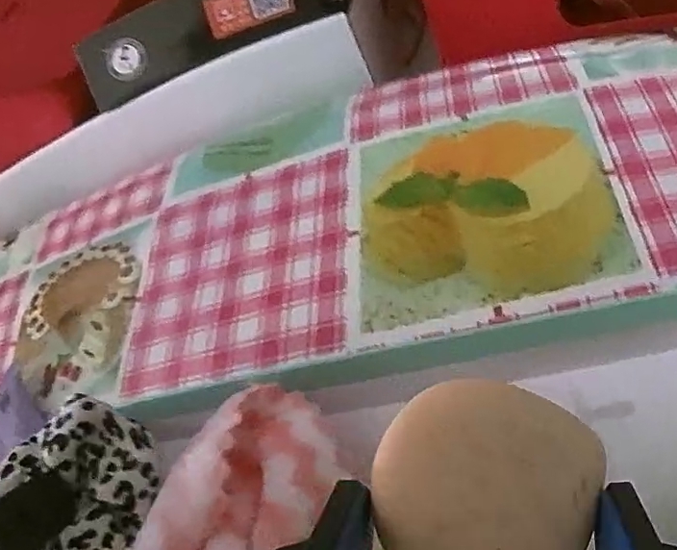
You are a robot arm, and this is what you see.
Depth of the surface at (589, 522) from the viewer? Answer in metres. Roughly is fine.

Its depth is about 0.10 metres.

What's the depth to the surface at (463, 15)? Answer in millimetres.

Its depth is about 370 millimetres.

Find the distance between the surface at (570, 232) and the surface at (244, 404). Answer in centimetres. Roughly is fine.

Somewhere around 14 centimetres.

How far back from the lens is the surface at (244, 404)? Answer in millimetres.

About 180 millimetres from the camera.

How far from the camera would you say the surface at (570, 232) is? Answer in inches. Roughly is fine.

That's 9 inches.

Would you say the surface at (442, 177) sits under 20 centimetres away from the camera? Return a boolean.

False

